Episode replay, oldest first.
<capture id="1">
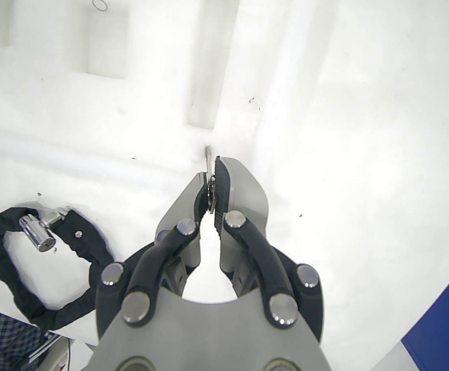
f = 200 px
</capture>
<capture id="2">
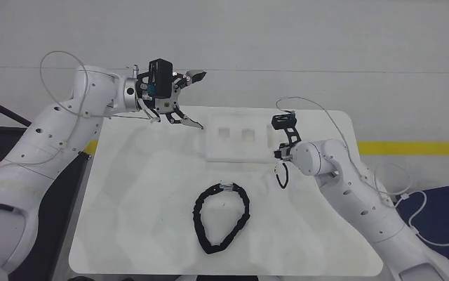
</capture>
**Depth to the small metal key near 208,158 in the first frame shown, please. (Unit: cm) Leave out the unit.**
17.0

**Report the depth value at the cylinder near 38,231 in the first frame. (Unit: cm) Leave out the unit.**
20.1

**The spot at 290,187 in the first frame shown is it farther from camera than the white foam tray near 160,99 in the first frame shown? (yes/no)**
yes

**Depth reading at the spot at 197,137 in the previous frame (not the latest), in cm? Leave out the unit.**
16.2

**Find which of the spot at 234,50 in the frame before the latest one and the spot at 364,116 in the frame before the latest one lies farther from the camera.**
spot at 364,116 in the frame before the latest one

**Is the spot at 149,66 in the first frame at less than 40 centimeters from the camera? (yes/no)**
yes

